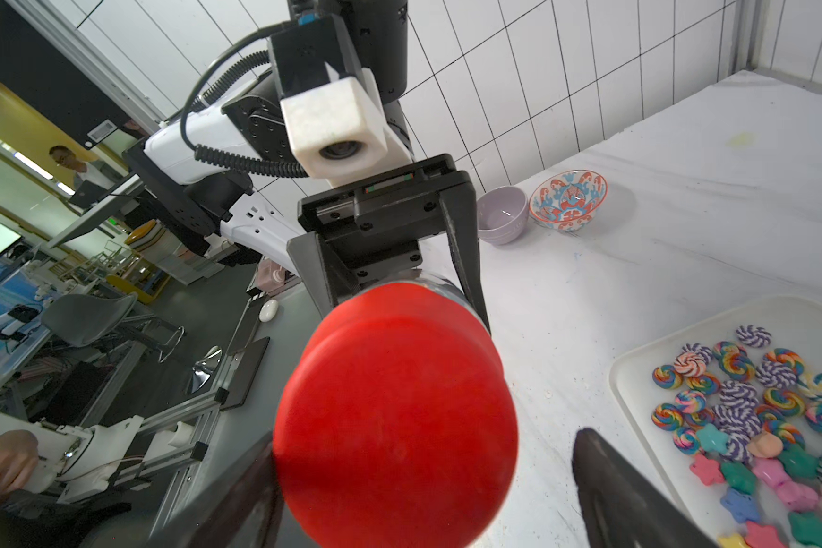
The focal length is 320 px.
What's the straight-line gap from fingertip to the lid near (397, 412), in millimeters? approx 29 millimeters
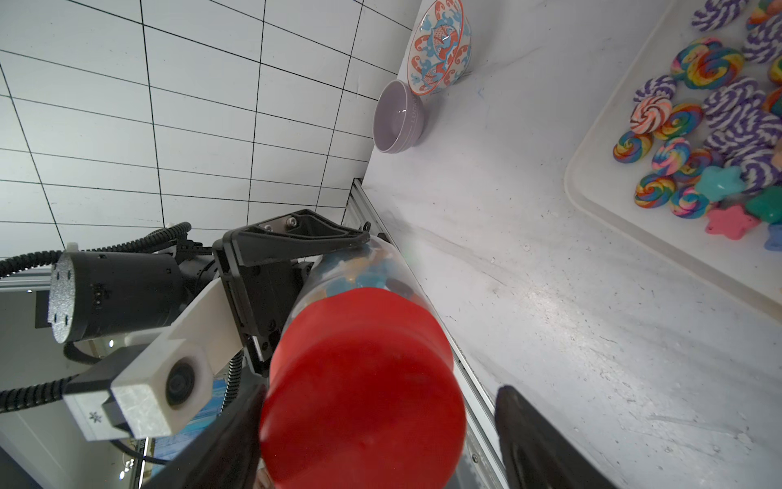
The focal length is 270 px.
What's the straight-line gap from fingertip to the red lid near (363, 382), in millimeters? approx 26 millimeters
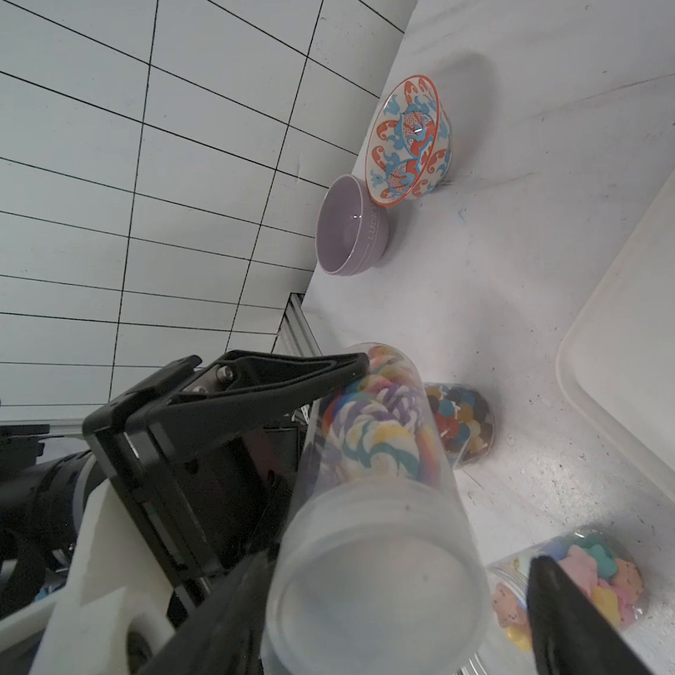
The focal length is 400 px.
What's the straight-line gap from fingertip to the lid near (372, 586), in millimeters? approx 7 millimeters
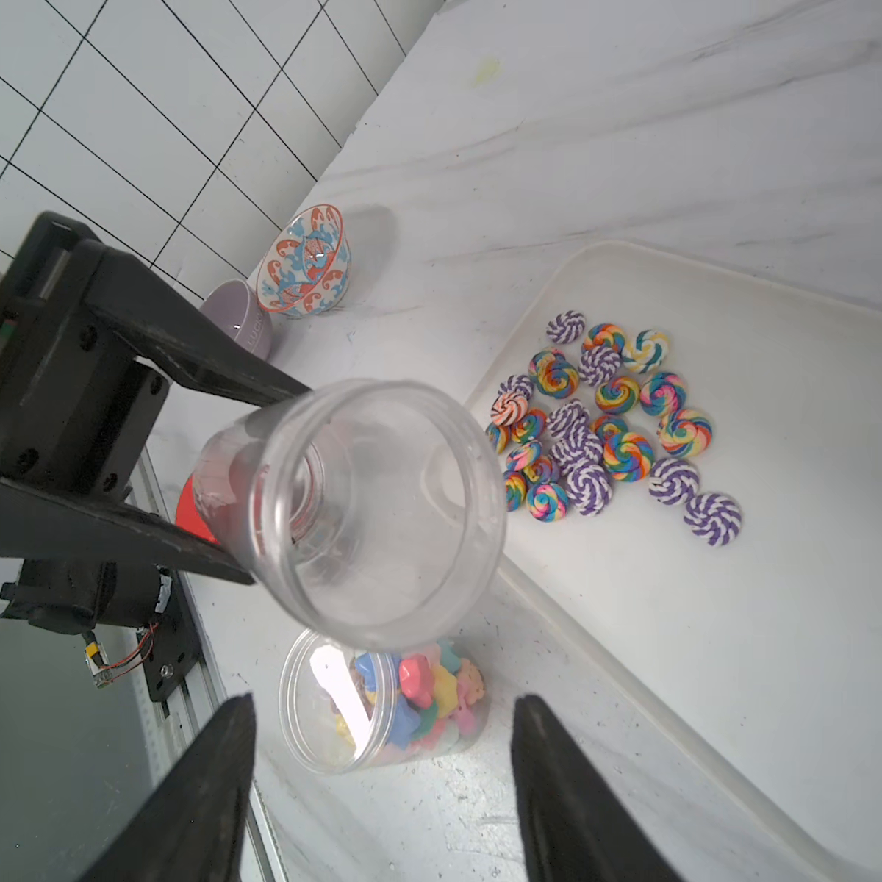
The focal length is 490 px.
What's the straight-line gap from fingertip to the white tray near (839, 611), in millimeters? approx 251 millimeters
